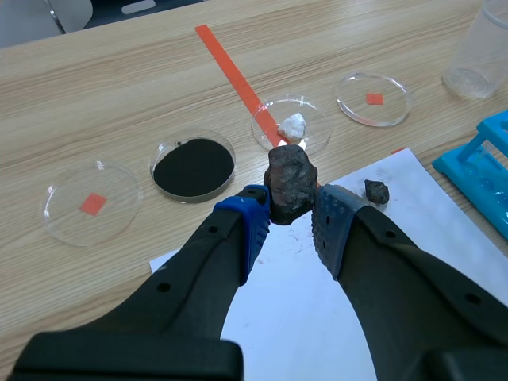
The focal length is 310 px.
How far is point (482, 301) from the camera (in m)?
0.071
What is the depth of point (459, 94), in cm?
39.4
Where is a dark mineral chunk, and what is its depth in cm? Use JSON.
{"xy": [290, 175], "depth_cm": 14.3}
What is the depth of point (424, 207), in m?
0.307
